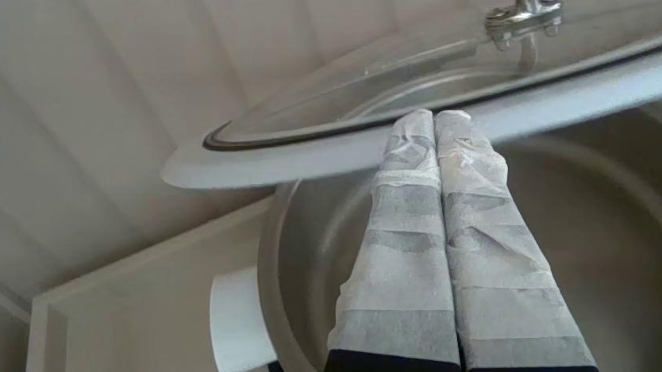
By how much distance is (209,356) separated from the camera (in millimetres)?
454

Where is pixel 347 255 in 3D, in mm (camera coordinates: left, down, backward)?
(-15, 58, -439)

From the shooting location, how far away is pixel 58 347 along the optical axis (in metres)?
0.489

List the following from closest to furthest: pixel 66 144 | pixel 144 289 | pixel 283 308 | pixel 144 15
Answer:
pixel 283 308 < pixel 144 15 < pixel 66 144 < pixel 144 289

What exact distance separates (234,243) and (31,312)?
8.17 inches

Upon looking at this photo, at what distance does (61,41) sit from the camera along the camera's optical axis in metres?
0.386

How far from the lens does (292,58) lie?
0.452m

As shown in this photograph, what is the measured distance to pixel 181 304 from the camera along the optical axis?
0.491 metres

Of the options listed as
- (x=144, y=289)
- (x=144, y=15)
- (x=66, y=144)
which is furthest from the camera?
(x=144, y=289)

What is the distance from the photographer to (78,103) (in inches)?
16.60

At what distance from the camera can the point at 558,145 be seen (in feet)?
1.446

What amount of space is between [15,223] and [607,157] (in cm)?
50.6

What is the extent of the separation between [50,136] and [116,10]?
4.74 inches

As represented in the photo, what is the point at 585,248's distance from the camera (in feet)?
1.359

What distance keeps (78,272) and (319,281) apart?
26.1 cm

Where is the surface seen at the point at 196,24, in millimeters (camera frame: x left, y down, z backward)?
(102, -125, -405)

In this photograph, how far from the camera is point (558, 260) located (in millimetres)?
418

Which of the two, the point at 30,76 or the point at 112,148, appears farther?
the point at 112,148

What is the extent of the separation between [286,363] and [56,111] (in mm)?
268

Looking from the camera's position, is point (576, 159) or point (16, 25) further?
point (576, 159)

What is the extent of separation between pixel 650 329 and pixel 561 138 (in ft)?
0.551

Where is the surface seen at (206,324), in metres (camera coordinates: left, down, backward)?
(0.105, 0.120, -0.472)

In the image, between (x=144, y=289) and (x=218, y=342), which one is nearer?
(x=218, y=342)
